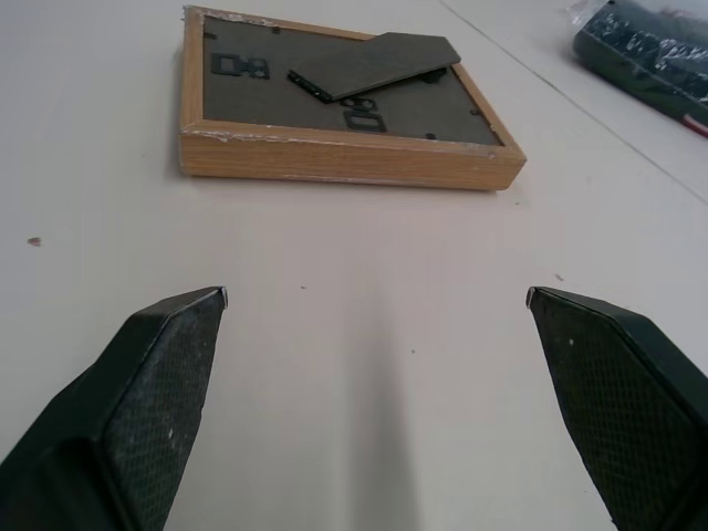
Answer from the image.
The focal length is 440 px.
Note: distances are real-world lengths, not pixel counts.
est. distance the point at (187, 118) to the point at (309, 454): 0.131 metres
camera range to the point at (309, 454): 0.123 metres
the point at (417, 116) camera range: 0.218 metres
